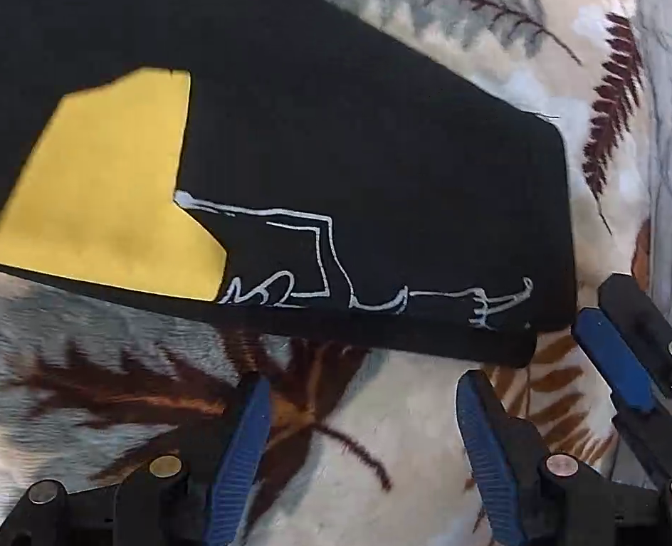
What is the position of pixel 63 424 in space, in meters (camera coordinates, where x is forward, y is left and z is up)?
(0.105, 0.080, -0.044)

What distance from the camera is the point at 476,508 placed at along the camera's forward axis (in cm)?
17.5

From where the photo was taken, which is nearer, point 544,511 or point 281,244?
point 544,511

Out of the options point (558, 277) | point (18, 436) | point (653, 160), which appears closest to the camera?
point (18, 436)

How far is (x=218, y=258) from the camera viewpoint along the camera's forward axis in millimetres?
115

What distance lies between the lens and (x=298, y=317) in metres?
0.139

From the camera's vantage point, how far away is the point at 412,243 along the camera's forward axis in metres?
0.147

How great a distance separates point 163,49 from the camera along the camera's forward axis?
4.28 inches

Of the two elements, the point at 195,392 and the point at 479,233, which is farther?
the point at 479,233

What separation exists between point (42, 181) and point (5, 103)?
0.027 meters

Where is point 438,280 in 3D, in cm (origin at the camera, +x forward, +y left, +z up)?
(15.1, -3.6, -0.3)

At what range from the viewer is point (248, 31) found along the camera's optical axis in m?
0.122

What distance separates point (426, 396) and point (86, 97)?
0.155 metres

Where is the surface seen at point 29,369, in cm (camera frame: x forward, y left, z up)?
(10.1, 8.8, -2.8)

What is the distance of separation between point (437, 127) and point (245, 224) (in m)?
0.080

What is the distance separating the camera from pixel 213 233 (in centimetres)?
11.6

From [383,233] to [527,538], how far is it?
0.334 ft

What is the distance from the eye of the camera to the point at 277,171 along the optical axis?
0.415 ft

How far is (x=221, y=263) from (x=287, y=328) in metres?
0.035

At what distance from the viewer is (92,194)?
10.0 centimetres

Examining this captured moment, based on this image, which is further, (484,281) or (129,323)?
(484,281)

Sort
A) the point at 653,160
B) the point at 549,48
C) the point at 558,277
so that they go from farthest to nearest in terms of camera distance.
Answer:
the point at 653,160 → the point at 549,48 → the point at 558,277

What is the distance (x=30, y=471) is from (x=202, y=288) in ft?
0.264
